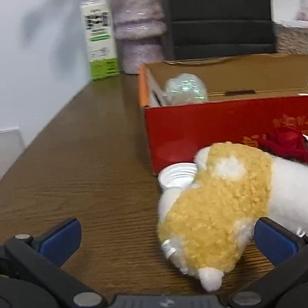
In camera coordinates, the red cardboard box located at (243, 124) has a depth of 9.5 in.
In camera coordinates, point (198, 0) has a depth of 22.9 in.
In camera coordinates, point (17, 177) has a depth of 12.0 in.
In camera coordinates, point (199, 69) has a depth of 17.3 in.
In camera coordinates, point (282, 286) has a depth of 2.5 in.
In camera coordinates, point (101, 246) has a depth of 7.9 in.
